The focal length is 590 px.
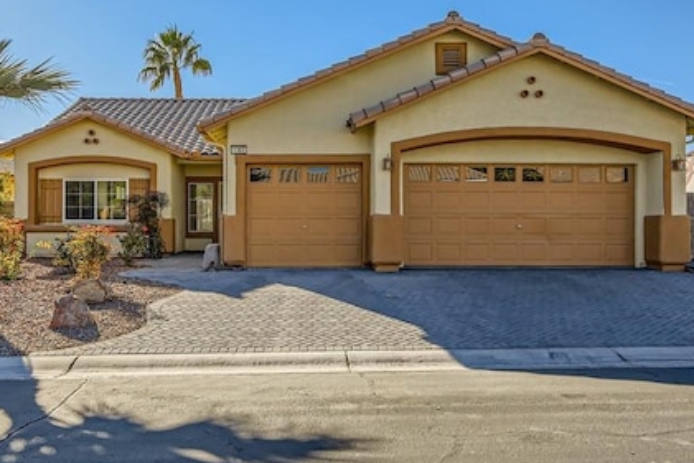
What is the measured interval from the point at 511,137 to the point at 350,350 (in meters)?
8.26

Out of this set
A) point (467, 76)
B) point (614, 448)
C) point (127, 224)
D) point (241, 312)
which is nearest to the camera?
point (614, 448)

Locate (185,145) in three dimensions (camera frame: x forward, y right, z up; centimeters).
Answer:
(1897, -526, 280)

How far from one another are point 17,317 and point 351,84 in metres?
9.18

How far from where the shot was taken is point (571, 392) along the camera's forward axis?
20.2 feet

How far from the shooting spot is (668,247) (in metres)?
13.9

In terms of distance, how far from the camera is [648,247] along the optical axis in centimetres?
1433

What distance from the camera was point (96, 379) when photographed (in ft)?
21.5

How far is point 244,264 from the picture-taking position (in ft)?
46.9

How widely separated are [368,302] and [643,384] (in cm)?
484

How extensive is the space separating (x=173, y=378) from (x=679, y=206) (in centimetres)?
1230

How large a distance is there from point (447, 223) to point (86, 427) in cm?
1050

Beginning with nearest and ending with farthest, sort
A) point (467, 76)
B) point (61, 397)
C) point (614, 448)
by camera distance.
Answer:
point (614, 448) → point (61, 397) → point (467, 76)

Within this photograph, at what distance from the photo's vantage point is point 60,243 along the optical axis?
1507cm

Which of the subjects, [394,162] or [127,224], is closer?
[394,162]

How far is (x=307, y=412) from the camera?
5457 millimetres

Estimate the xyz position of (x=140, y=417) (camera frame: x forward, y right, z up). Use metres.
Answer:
(5.31, -1.85, -1.67)

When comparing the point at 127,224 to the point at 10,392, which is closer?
the point at 10,392

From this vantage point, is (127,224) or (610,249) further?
(127,224)

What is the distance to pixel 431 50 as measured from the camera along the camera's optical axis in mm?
15431

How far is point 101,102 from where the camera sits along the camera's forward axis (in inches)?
899

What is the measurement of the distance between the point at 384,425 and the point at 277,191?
9832 mm

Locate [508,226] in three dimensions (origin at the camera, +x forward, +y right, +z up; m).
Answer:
(14.35, 3.86, 0.13)
